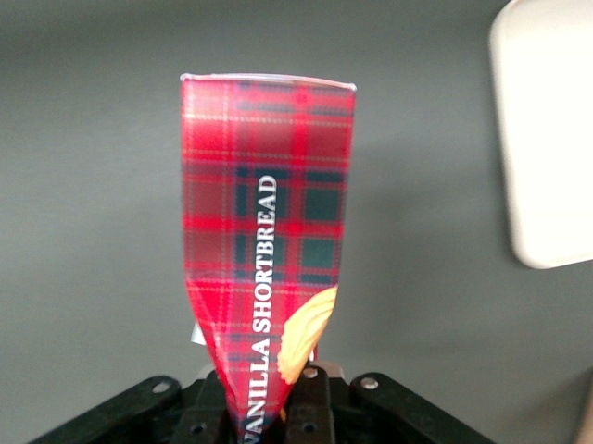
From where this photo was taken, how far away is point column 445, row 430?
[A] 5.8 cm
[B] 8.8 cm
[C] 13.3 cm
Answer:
[B] 8.8 cm
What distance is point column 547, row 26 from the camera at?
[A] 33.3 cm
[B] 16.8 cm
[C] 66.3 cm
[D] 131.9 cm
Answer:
[A] 33.3 cm
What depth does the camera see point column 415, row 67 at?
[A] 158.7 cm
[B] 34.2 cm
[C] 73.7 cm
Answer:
[B] 34.2 cm
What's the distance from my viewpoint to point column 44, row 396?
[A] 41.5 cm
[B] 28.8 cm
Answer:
[A] 41.5 cm
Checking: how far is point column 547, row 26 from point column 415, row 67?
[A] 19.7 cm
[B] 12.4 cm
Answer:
[B] 12.4 cm
